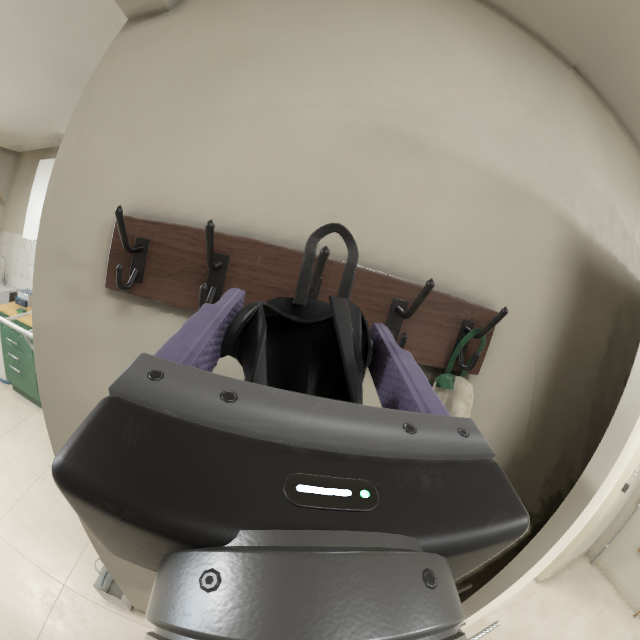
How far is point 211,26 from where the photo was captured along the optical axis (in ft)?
0.763

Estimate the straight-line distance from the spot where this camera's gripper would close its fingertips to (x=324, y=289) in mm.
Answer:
138

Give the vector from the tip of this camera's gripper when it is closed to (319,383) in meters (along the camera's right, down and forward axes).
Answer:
(0.009, 0.040, -0.009)

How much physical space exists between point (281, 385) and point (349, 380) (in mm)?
63

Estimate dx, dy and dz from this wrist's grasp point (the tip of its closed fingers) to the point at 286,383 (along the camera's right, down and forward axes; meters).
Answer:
(-0.014, 0.042, 0.002)

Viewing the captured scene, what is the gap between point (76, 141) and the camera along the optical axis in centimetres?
25.1

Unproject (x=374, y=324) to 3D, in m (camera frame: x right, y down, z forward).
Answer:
(0.037, 0.003, 0.183)

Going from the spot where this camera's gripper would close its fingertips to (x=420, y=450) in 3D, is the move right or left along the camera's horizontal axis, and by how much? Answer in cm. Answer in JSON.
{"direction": "right", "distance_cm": 3.6}

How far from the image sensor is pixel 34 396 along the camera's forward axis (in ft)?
4.607

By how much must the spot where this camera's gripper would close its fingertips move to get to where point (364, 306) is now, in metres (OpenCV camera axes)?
(0.062, -0.018, 0.140)

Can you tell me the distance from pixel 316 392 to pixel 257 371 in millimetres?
75

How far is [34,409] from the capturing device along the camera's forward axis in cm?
143.9

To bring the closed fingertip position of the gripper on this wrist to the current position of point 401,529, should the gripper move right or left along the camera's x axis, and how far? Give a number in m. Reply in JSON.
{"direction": "right", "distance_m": 0.025}

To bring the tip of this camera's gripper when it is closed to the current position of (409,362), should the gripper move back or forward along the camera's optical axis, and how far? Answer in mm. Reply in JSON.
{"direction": "back", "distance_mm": 46}

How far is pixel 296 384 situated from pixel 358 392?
0.134 ft

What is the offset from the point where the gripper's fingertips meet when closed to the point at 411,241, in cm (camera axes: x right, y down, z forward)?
(12.8, -10.3, 14.9)

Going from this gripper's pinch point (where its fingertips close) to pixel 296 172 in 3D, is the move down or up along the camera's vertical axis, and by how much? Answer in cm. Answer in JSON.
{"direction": "up", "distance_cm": 18.2}

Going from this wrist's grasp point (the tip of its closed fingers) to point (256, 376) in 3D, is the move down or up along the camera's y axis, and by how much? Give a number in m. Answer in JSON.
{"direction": "down", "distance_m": 0.021}

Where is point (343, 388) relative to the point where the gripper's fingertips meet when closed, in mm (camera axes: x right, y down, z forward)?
(25, 44, -4)

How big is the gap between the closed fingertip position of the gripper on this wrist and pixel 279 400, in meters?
0.117
